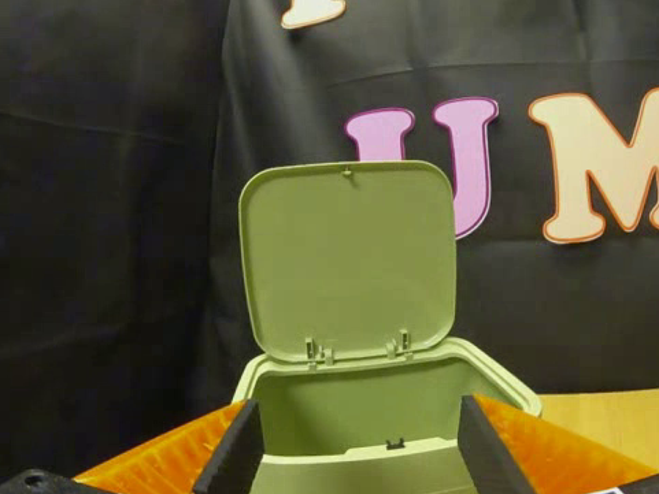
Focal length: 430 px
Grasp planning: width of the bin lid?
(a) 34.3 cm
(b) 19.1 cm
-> b
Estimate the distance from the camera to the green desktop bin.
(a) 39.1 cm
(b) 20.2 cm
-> a
